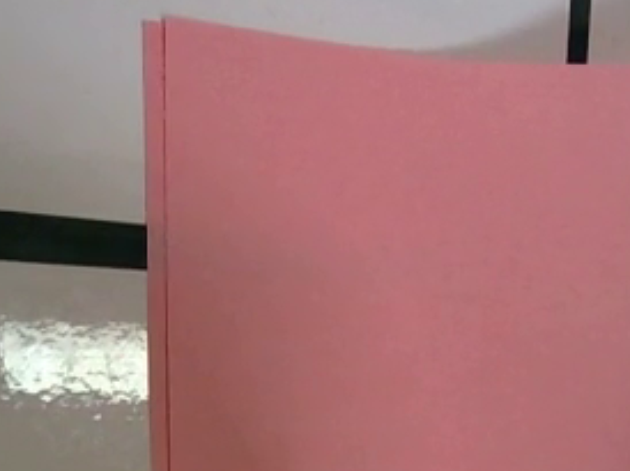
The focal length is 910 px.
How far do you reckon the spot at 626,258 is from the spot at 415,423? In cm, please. That's roughly 3.5 cm.
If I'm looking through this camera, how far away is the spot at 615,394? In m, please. The camera is 0.110 m from the spot at 615,394.
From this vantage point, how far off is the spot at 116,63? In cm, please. 8.0 cm, roughly.
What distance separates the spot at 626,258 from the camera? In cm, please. I'd estimate 11.1 cm.
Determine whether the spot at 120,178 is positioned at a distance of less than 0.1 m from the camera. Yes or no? Yes
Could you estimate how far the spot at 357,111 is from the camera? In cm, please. Its depth is about 9.4 cm.
